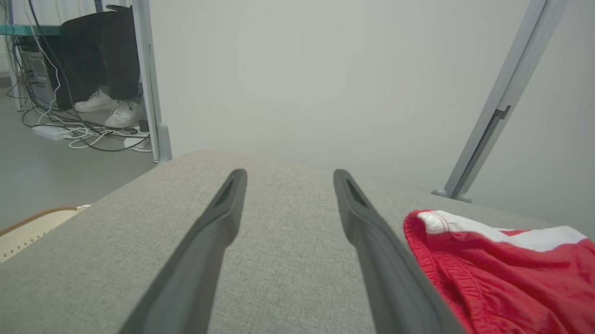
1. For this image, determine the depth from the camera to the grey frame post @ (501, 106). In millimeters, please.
548 millimeters
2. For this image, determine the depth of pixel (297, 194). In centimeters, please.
33.7 centimeters
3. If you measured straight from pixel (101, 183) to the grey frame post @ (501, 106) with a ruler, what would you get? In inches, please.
54.9 inches
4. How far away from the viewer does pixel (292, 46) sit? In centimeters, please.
61.7 centimeters
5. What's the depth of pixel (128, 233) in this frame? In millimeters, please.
242 millimeters
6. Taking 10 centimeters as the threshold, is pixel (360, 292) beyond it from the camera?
yes
